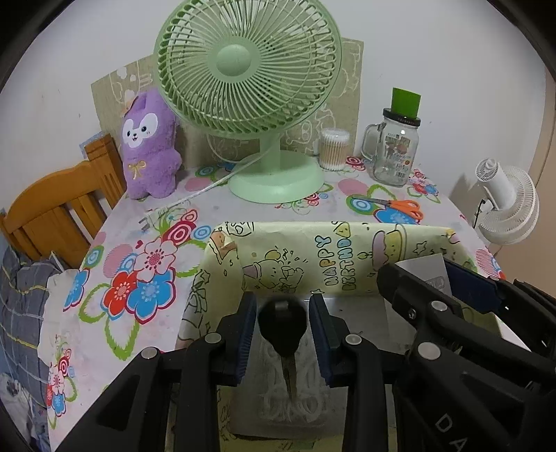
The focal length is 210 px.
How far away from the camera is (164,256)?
0.834 feet

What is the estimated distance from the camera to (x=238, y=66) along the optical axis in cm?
15.0

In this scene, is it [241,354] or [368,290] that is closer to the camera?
[241,354]

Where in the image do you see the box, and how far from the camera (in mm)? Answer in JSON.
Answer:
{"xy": [347, 250], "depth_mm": 153}

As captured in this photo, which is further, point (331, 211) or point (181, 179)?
point (181, 179)

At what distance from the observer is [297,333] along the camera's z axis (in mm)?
114

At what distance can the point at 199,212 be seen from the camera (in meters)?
0.32

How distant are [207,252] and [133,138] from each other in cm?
33.5

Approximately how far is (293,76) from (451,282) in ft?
0.72

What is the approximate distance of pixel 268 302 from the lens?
12.1 centimetres

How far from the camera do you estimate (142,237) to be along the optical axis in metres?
0.28

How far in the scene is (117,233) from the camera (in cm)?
29.3

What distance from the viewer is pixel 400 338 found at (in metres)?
0.09

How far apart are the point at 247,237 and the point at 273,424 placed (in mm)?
144

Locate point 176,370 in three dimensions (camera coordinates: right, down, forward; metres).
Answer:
(-0.039, 0.048, 0.063)

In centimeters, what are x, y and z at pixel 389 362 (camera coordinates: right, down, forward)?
(4.1, 4.5, 6.5)

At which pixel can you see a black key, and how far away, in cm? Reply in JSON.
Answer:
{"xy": [281, 323], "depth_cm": 11.3}

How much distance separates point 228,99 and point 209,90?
0.080 feet

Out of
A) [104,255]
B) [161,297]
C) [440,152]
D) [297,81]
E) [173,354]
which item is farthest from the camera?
[440,152]
